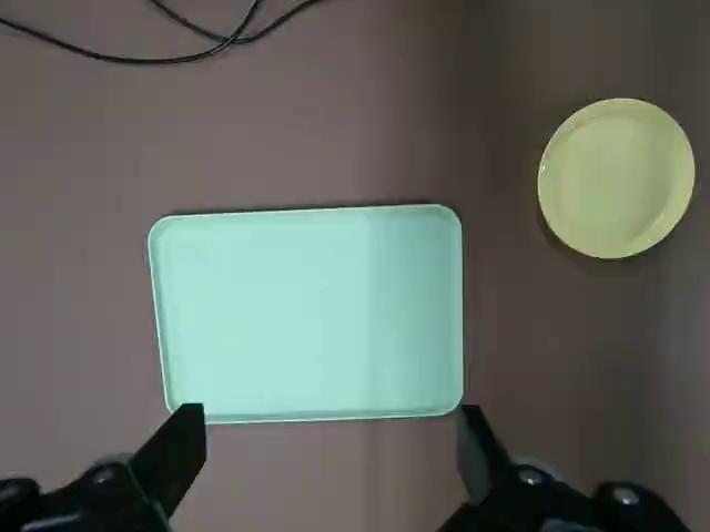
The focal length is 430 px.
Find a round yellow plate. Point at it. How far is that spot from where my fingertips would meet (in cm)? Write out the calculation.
Where the fingertips would meet: pixel (334, 411), depth ≈ 15.6 cm
Round yellow plate: pixel (617, 165), depth ≈ 51.5 cm
Forward = object depth − fingertip depth = 51.5 − 15.6 = 35.9 cm
Right of the fingertips ≈ 32.3 cm
Down from the fingertips ≈ -17.9 cm
Distance = √(forward² + right² + down²) = √(35.9² + 32.3² + (-17.9)²) = 51.5 cm
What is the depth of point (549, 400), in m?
0.557
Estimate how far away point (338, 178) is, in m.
0.522
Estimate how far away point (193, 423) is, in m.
0.131
